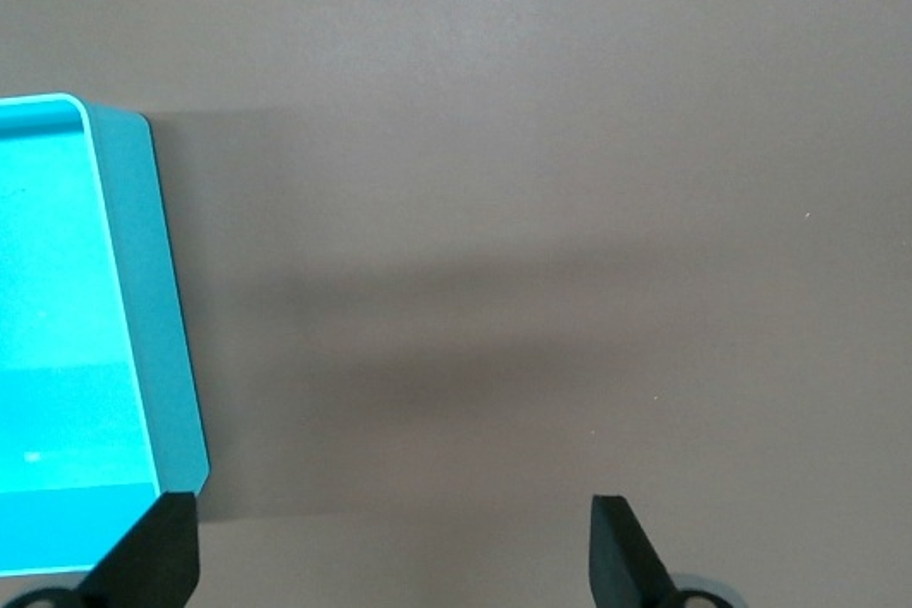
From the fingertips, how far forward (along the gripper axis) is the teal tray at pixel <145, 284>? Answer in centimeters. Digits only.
29.7
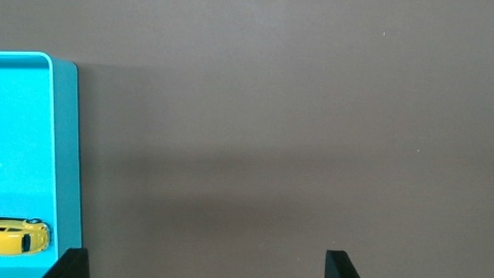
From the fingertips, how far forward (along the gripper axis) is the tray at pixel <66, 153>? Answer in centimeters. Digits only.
34.8
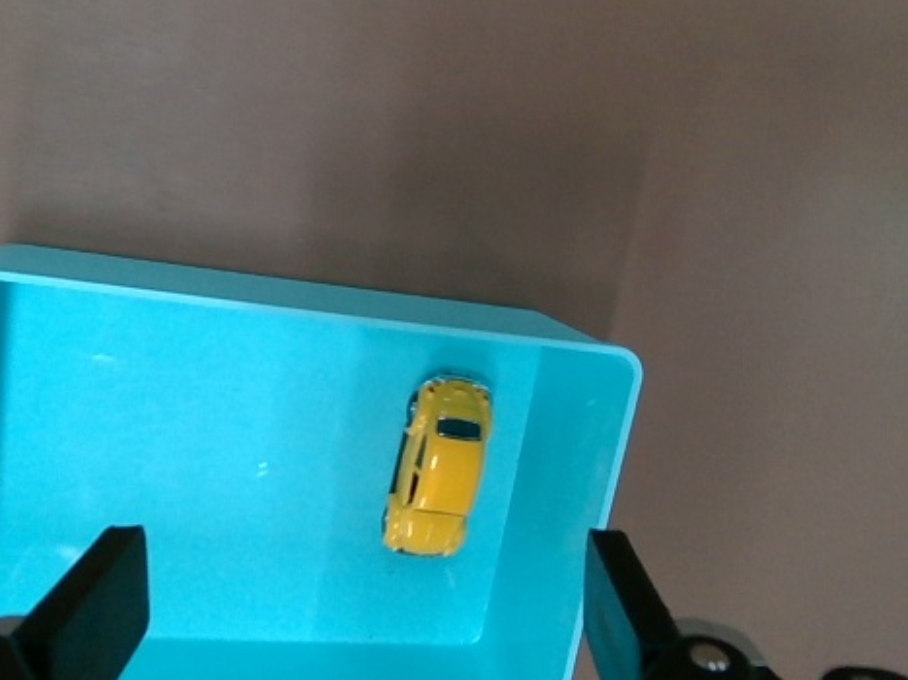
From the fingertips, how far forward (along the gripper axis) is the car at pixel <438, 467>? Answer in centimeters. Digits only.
23.4
